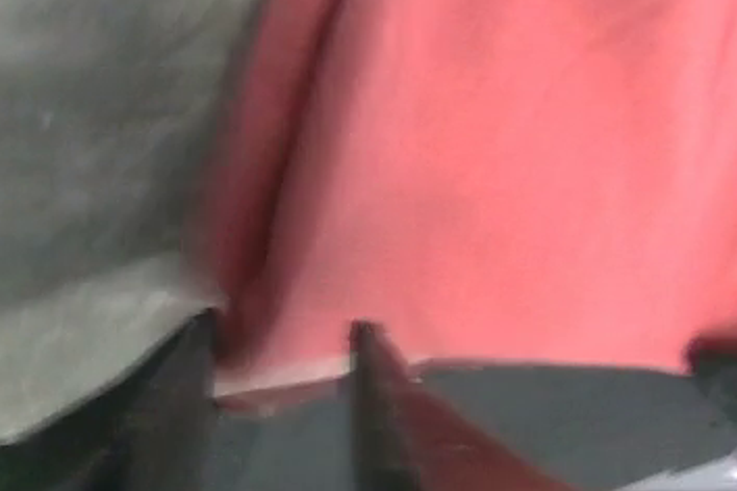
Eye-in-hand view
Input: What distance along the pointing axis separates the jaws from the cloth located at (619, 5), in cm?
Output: 6.6 cm
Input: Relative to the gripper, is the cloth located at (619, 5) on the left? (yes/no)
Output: No
